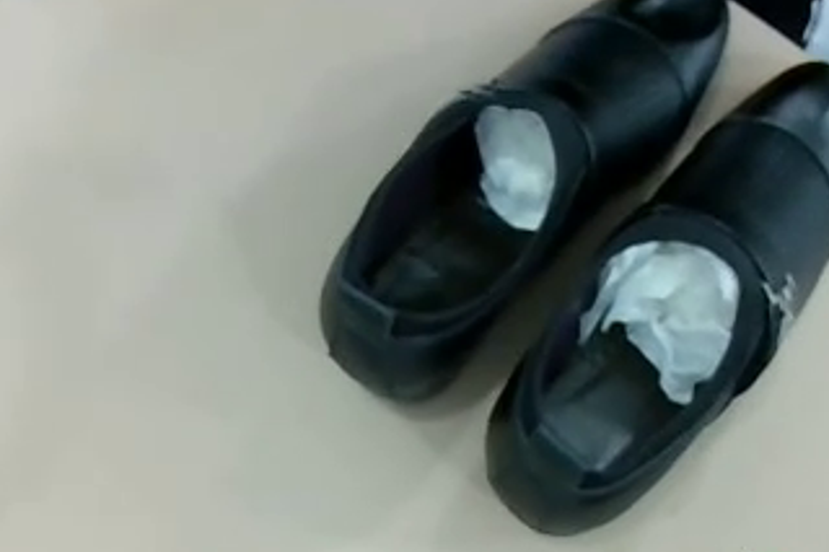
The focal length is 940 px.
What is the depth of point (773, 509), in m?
0.418
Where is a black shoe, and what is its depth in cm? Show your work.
Location: (428, 265)
Endpoints: (453, 104), (578, 224)
Apparent size = sqrt((578 - 453)^2 + (224 - 104)^2) = 173 px
Actual size ≈ 7.3 cm
Distance from the camera = focal length * actual size / apparent size = 940 * 7.3 / 173 = 39.7 cm
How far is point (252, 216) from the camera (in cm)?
46.0
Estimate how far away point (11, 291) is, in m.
0.450
